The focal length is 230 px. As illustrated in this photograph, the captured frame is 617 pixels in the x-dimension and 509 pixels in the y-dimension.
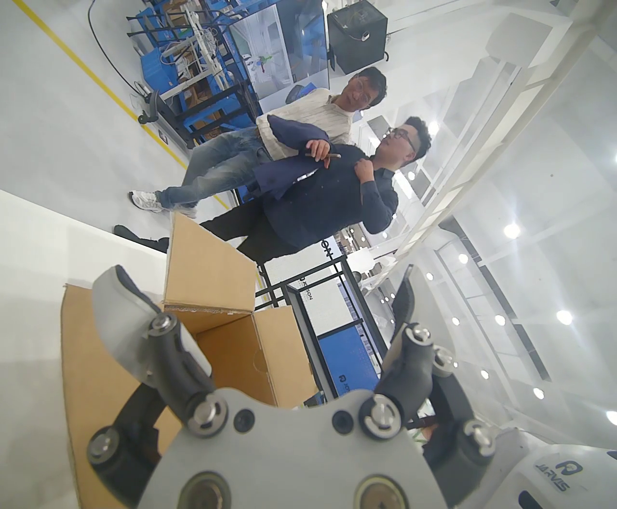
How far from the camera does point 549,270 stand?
3863 millimetres

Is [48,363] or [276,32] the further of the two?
[276,32]

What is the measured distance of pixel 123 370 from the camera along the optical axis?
1.106 ft

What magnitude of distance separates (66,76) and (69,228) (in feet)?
5.59

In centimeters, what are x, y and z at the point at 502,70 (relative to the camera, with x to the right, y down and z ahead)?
(334.9, -305.3, 337.3)

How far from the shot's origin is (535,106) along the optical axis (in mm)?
3468

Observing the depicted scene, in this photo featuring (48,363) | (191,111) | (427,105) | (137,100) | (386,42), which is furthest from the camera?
(427,105)

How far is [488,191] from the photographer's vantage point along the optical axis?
459.7 cm

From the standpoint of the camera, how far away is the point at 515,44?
271.6cm

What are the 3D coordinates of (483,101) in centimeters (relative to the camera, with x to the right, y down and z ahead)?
(330.2, -275.5, 378.2)

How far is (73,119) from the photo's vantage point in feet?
3.92

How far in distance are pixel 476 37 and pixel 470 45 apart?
124mm

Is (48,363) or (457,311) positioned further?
(457,311)

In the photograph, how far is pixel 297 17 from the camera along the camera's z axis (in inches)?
69.01

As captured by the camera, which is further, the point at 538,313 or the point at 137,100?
the point at 538,313

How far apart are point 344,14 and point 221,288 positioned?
12.935 ft

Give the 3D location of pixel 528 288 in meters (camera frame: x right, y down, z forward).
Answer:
(4.624, 0.593, 4.311)

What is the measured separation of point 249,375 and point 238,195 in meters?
3.57

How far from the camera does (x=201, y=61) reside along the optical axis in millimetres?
2446

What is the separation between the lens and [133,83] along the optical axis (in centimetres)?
202.0

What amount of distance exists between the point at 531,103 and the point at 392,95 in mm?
2507

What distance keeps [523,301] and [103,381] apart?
648.3cm

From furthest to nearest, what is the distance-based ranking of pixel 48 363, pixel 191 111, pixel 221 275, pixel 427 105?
pixel 427 105
pixel 191 111
pixel 221 275
pixel 48 363
